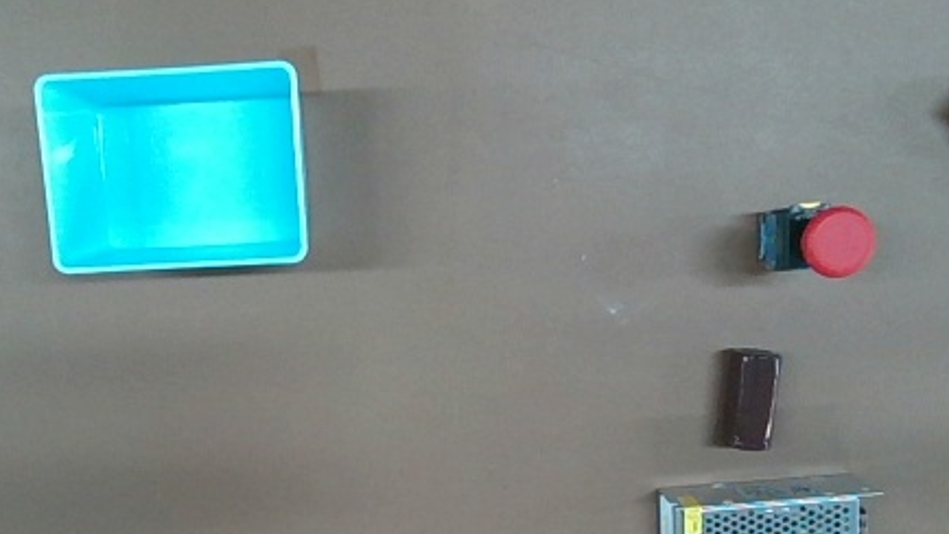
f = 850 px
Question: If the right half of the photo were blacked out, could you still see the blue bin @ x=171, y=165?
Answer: yes

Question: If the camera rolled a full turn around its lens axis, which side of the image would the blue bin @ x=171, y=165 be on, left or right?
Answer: left

